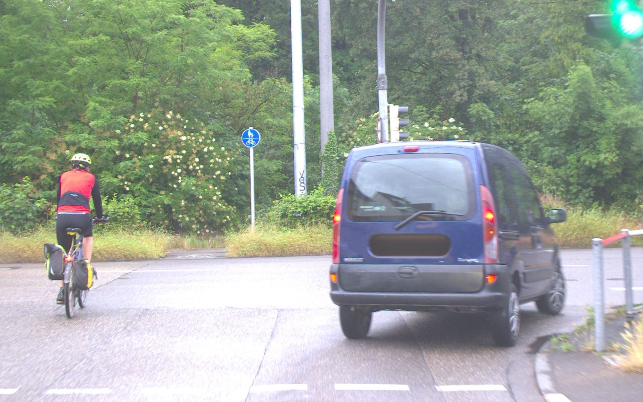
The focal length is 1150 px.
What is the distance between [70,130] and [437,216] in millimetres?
22819

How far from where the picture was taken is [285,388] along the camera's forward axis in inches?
324

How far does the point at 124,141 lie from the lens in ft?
95.6

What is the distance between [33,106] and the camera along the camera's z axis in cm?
2966

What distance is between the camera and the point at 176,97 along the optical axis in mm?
31441

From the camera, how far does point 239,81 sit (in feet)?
107

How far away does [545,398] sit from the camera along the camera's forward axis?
7.84m

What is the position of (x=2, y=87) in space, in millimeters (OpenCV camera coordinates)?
(-8349, -2871, 30215)

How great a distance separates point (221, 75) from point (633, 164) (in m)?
11.4

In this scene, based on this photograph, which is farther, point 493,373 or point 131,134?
point 131,134

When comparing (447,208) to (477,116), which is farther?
(477,116)

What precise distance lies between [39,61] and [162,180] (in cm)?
441

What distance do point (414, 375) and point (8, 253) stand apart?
17.0 m

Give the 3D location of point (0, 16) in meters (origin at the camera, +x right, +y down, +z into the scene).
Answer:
(-9.70, -5.44, 34.86)

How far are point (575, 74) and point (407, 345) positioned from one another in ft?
84.9

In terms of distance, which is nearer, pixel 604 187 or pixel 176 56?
pixel 176 56

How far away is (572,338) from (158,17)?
2574 centimetres

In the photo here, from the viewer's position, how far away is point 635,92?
3159cm

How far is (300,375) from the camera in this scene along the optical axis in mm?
8752

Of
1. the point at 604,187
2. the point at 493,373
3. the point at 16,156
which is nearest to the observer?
the point at 493,373

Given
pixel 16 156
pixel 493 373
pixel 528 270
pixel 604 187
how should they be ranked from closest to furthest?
pixel 493 373
pixel 528 270
pixel 16 156
pixel 604 187

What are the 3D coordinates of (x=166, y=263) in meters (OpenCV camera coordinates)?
(-2.77, 1.20, 20.79)

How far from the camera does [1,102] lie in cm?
2975
